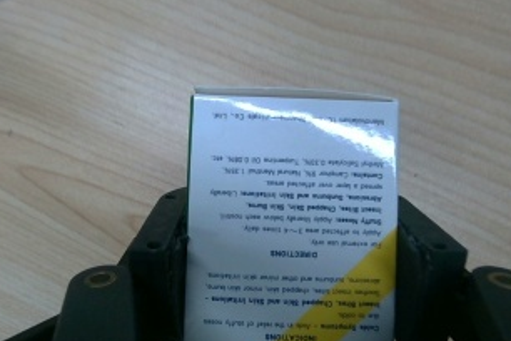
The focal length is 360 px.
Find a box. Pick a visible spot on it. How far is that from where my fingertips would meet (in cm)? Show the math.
Where the fingertips would meet: at (275, 211), depth: about 11.2 cm
Box: at (289, 278), depth: about 8.1 cm
Forward = object depth - fingertip depth = 8.1 - 11.2 = -3.1 cm
Right of the fingertips: about 0.1 cm
Down from the fingertips: about 1.3 cm
Total distance = sqrt(forward^2 + right^2 + down^2) = sqrt((-3.1)^2 + 0.1^2 + 1.3^2) = 3.4 cm
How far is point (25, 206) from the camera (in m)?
0.147
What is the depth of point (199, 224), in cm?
8.3
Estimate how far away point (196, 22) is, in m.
0.155
